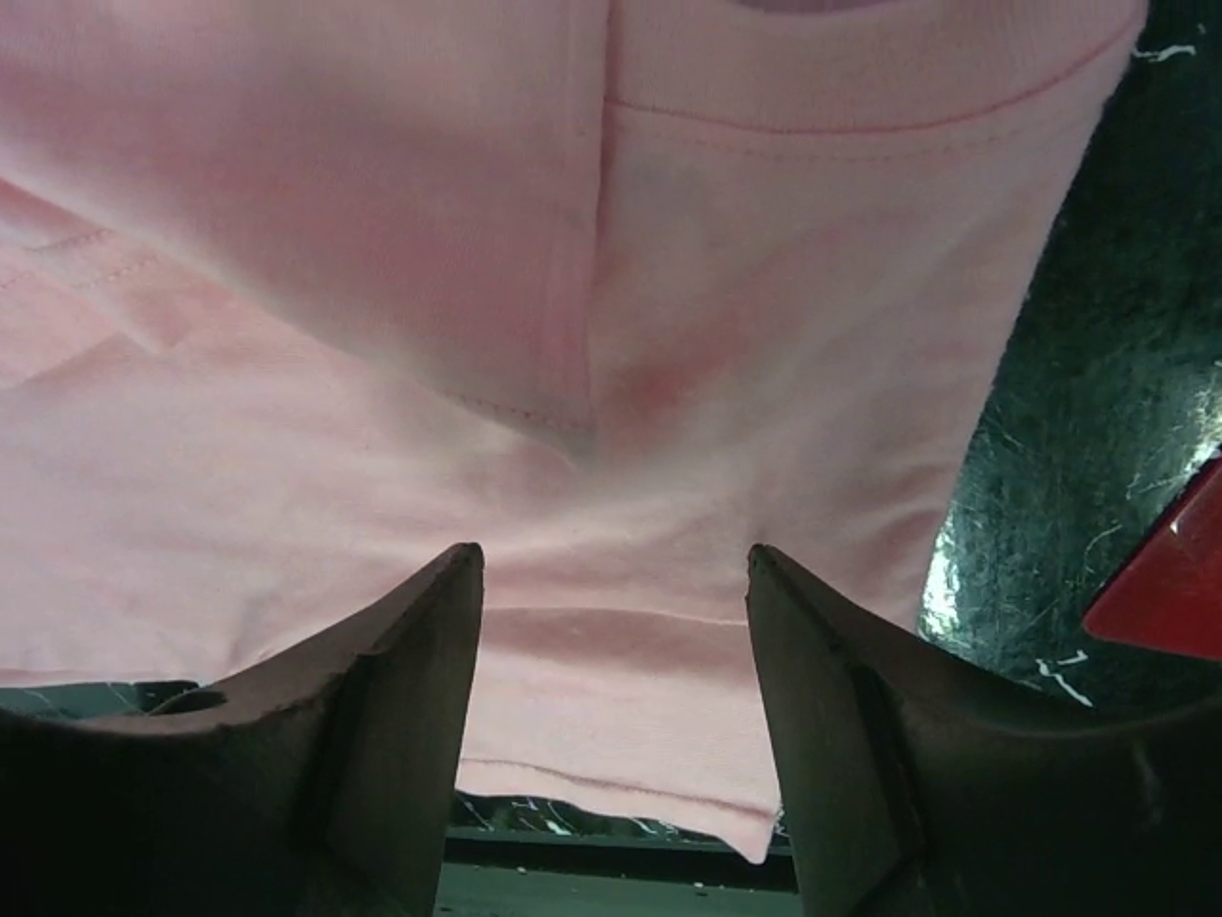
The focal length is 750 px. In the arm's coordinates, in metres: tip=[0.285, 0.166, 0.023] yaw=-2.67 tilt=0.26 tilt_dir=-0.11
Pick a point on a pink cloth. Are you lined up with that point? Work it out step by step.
Pink cloth: at (608, 291)
Going straight down, the gripper lands at: (624, 516)
Offset right in the picture ~ -0.002 m
Offset up in the picture ~ 0.054 m
Picture right, in the arm's axes = (cos(yaw), sin(yaw)) = (cos(-2.67), sin(-2.67)) = (-0.891, -0.454)
Picture up, in the arm's axes = (-sin(yaw), cos(yaw)) = (0.454, -0.891)
Move = offset right * picture right + offset up * picture up = -0.002 * (-0.891, -0.454) + 0.054 * (0.454, -0.891) = (0.026, -0.047) m
Goal = tip + move = (0.285, 0.166) + (0.026, -0.047) = (0.311, 0.119) m
Distance to move = sqrt(0.026**2 + (-0.047)**2) = 0.054 m
Lined up (within 0.02 m)? 0.054 >= 0.02, so no
